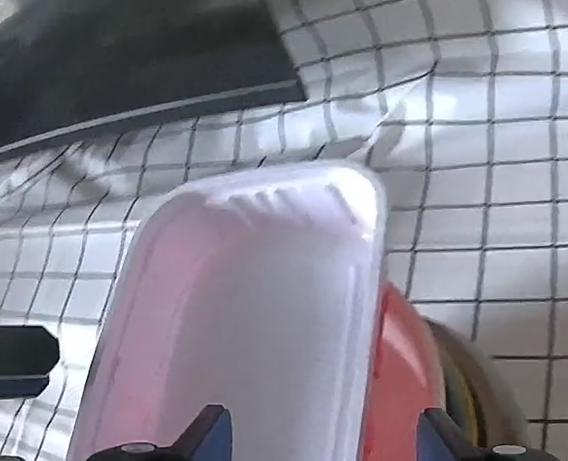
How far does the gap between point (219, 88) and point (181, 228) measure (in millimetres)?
196

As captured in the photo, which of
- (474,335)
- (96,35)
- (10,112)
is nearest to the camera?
(474,335)

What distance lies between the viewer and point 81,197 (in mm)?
582

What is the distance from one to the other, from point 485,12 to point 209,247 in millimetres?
278

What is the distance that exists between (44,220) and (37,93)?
0.375ft

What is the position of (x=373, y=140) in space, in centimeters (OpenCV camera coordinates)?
(6.6, -6.8, 45.4)

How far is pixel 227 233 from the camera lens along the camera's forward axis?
0.849 feet

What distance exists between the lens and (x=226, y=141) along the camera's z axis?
53.1 cm

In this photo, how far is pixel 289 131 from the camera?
0.505 m

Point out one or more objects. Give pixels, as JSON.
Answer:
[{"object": "red bowl", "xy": [397, 405]}]

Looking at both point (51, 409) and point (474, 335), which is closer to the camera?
point (474, 335)

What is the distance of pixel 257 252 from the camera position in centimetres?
24.9

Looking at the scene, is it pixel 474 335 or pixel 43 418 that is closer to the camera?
pixel 474 335

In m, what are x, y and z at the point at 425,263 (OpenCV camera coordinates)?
(0.090, 0.021, 0.387)

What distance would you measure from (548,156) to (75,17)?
35.2 centimetres

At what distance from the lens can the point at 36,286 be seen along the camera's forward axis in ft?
1.634

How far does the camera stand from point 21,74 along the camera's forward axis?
47.8cm

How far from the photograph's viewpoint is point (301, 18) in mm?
464
